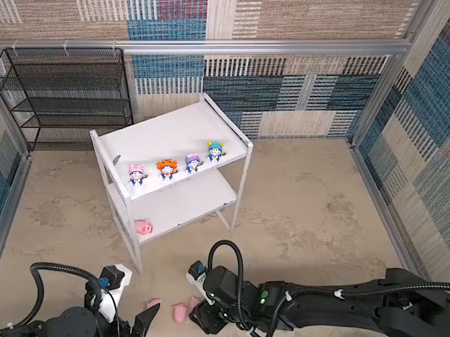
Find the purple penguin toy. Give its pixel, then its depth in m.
(192, 161), 0.683 m
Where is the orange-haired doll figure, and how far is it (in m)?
(167, 167), 0.671 m
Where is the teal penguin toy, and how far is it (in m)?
(215, 149), 0.701 m
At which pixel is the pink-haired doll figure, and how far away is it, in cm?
(136, 175), 66.6 cm
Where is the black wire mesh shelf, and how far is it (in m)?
(56, 97), 1.119 m
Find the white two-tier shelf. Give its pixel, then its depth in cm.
(169, 168), 67.2 cm
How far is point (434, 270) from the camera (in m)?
0.907
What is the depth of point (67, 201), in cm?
108.5
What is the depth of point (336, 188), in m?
1.113
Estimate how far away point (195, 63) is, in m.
1.037
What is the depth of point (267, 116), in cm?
120.3
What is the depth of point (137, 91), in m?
1.116
